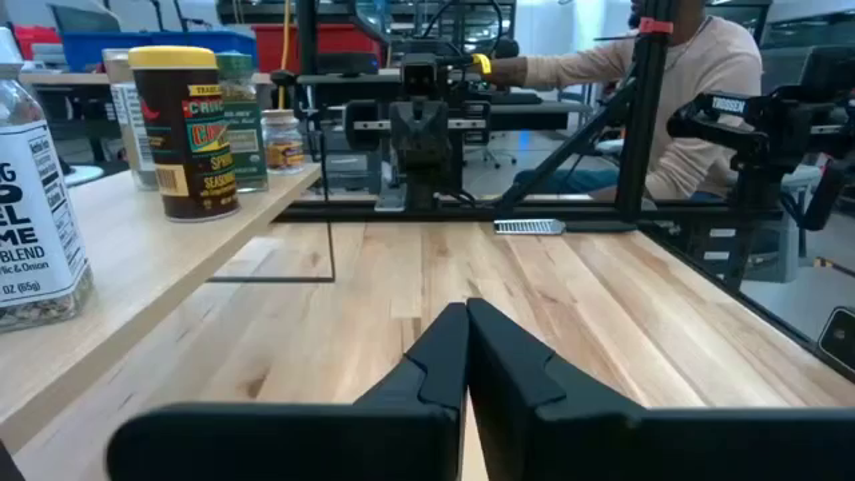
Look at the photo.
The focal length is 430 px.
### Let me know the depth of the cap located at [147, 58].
Measured from the camera, the cap located at [147, 58] is 26.2 cm away.

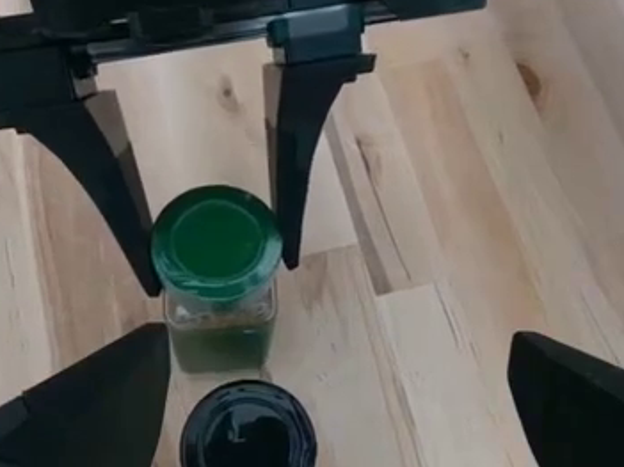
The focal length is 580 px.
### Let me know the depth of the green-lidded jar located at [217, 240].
Measured from the camera, the green-lidded jar located at [217, 240] is 19.5 cm away.

